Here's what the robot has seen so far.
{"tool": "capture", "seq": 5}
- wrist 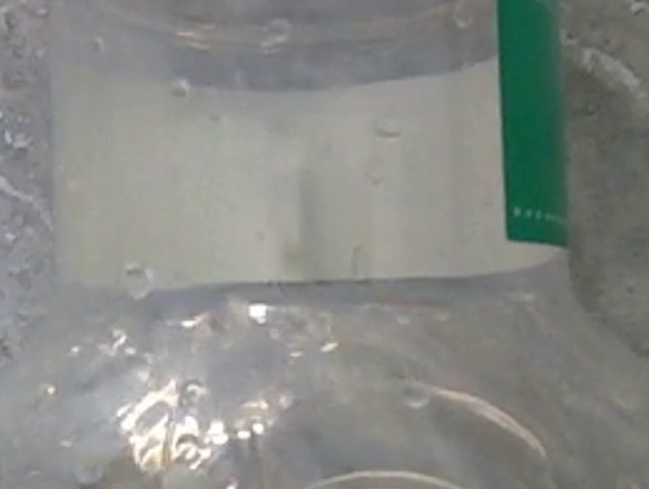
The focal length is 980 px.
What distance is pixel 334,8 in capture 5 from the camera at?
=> About 2.7 in.
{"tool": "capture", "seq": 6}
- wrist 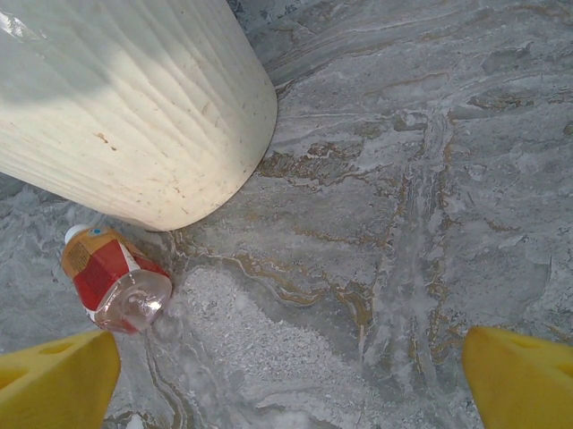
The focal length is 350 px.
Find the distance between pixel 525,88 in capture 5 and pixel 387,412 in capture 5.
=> About 1.0 in.
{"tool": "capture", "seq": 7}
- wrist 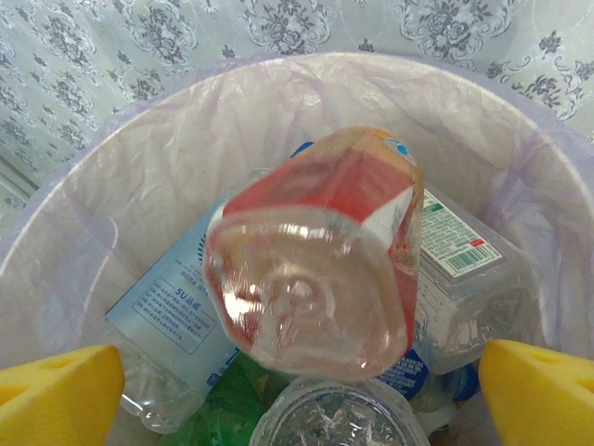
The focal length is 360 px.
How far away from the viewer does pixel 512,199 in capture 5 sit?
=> About 2.8 in.
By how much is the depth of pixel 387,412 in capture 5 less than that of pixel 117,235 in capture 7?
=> 6.5 in.
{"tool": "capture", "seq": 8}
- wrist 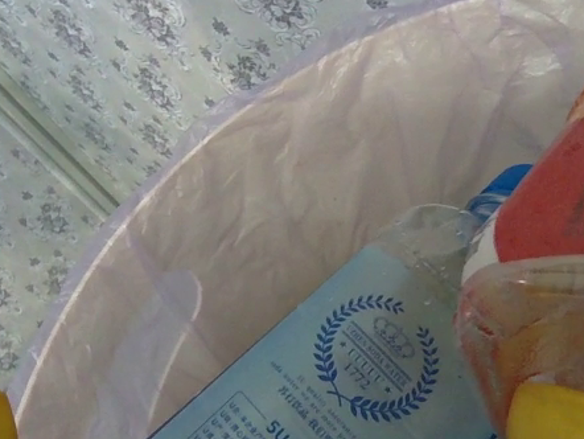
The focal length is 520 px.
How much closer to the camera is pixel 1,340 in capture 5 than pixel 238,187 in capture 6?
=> 7.3 in.
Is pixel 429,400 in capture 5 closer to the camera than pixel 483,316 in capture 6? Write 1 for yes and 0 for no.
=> 1
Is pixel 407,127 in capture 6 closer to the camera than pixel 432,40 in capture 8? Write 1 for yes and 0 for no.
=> 0
